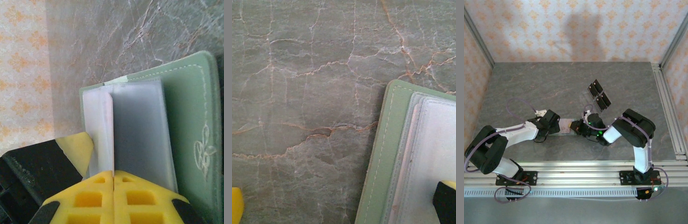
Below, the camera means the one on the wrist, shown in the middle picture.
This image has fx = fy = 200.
For the TCP to reach the sage-green card holder at [382, 164], what translation is needed in the TCP frame? (Unit: cm) Answer in JSON. Use signs: + is right and down and forward.
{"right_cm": 2.2, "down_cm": -0.8, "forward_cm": 1.2}
